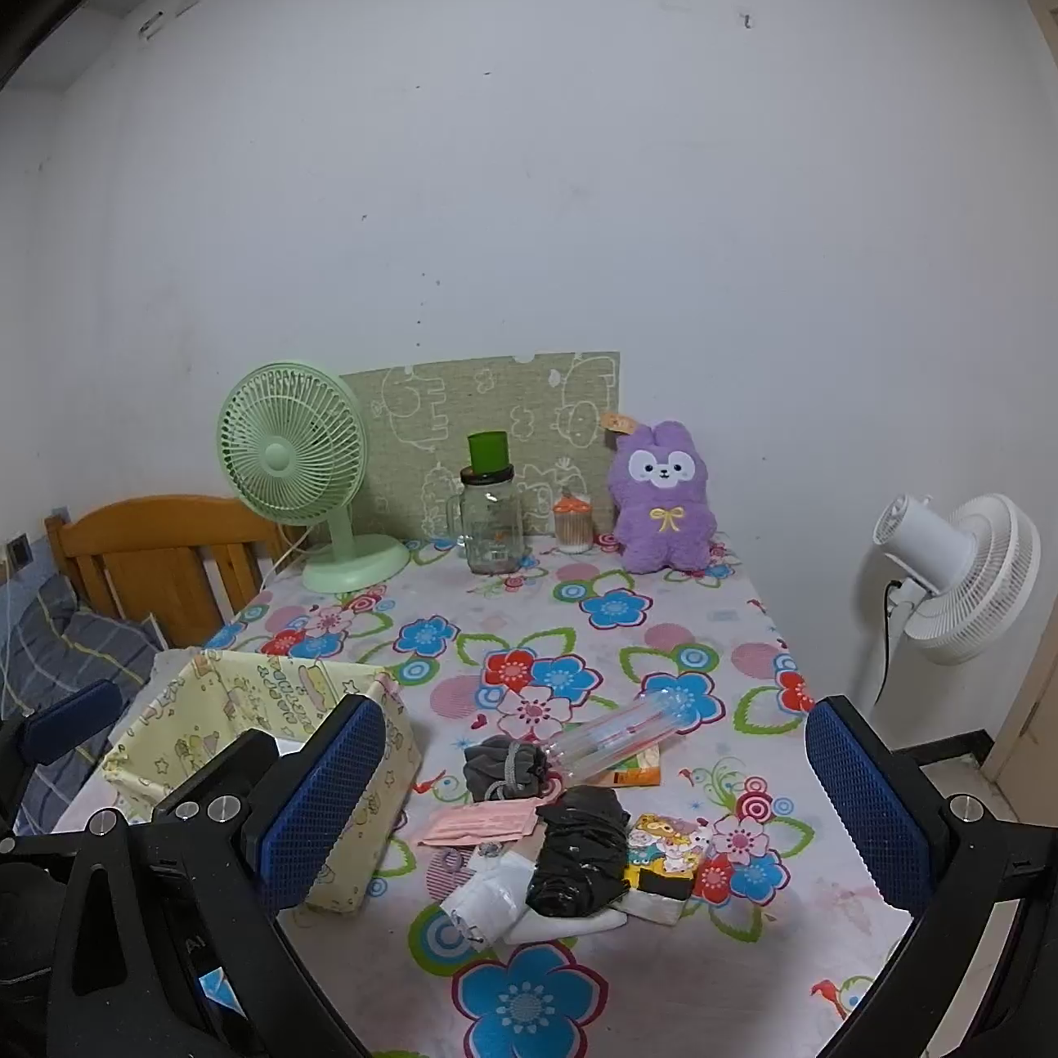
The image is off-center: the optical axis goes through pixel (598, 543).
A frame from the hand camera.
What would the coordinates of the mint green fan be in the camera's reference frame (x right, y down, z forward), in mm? (-356, -137, 506)
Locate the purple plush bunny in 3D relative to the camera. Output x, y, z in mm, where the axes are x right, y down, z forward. (81, -105, 664)
